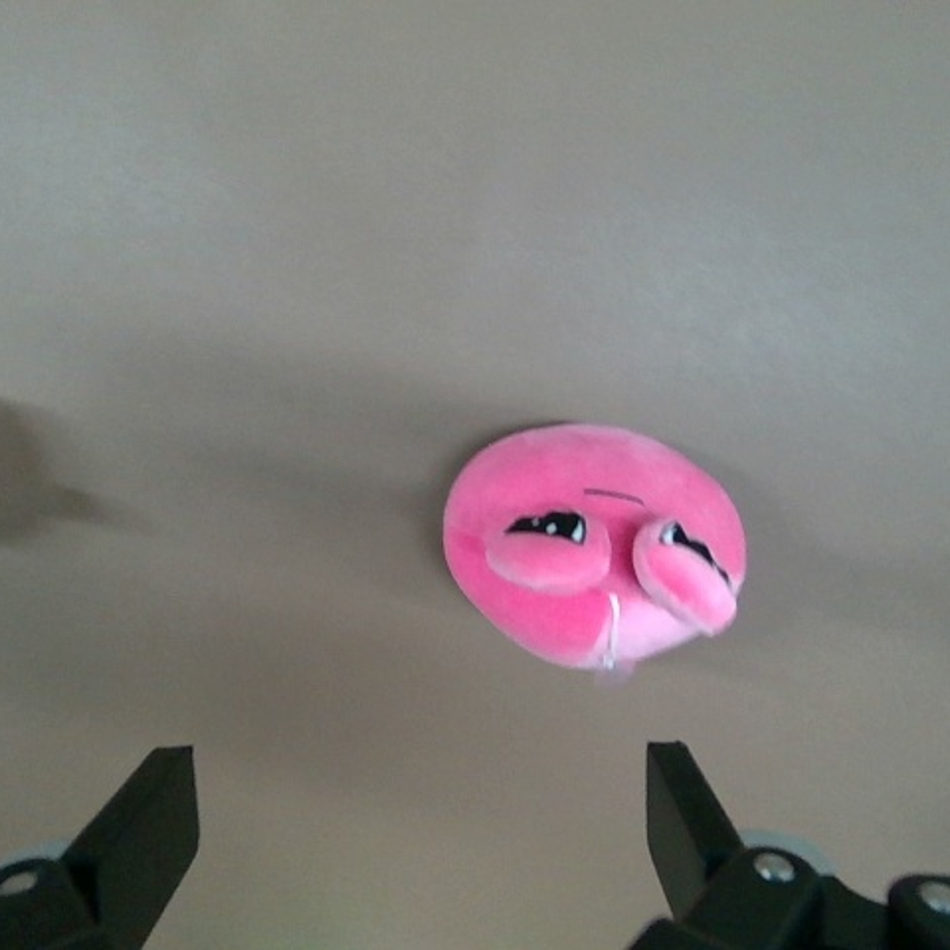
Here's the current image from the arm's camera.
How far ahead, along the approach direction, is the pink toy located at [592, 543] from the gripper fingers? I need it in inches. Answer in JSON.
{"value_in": 8.4}
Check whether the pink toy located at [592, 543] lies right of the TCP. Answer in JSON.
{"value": true}
